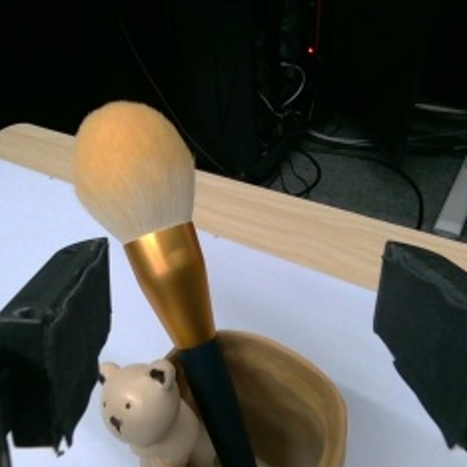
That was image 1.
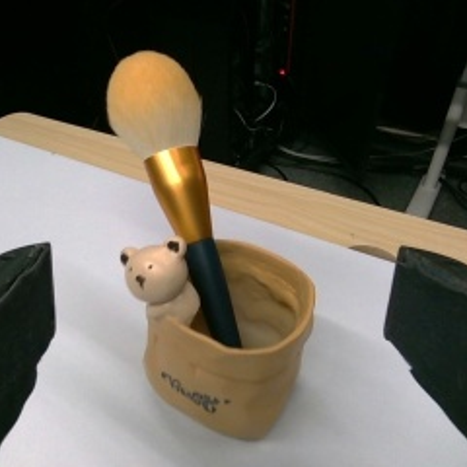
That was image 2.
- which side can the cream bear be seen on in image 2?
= left
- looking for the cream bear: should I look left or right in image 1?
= left
